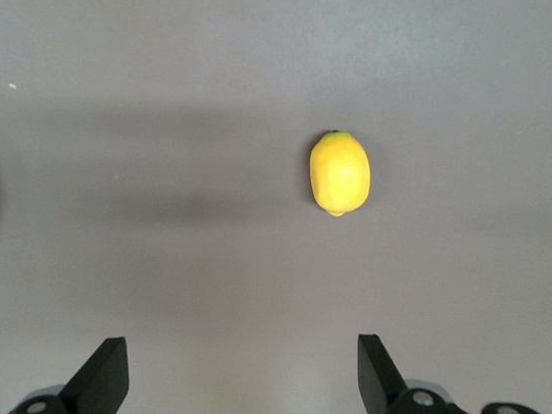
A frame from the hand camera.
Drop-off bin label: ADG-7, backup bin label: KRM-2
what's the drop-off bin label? ADG-7
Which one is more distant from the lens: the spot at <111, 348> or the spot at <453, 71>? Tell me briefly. Looks like the spot at <453, 71>.
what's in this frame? A yellow lemon sits on a plain grey surface, with the two black fingers of a gripper at the bottom edge.
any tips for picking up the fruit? Grip gently around its sides
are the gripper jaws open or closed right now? Open
